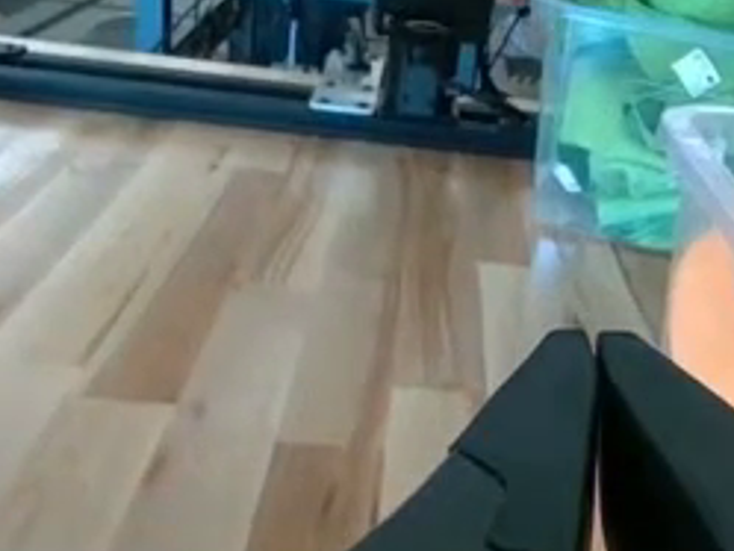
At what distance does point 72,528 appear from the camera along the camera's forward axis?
34.9 cm

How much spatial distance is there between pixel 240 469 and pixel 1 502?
0.268 ft

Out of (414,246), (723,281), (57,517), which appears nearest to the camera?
(723,281)

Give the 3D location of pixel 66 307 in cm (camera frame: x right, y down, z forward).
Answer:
(-14.1, 1.5, 48.3)

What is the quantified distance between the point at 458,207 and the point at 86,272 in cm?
24.3

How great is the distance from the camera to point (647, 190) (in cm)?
59.4

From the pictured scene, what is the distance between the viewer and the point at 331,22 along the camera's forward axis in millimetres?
1748

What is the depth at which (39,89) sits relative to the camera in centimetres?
76.6

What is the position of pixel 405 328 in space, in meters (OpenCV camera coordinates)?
(0.021, 0.026, 0.488)

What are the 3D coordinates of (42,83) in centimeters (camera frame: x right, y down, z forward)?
(-24.4, -14.8, 76.6)

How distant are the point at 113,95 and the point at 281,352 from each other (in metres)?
0.38

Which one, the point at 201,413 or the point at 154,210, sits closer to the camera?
the point at 201,413

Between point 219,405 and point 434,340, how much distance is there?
0.12m

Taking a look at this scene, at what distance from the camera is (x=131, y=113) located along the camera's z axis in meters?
0.76

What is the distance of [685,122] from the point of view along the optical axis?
0.34 meters

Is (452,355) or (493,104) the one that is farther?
(493,104)

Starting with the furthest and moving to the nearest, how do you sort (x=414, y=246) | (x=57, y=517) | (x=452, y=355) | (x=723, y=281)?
(x=414, y=246) → (x=452, y=355) → (x=57, y=517) → (x=723, y=281)

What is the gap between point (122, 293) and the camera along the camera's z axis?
503 mm

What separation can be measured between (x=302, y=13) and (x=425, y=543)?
1741mm

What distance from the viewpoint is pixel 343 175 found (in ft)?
2.23

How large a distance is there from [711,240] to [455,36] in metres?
0.45

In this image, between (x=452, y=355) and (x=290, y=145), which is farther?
(x=290, y=145)

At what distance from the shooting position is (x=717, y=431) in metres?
0.07
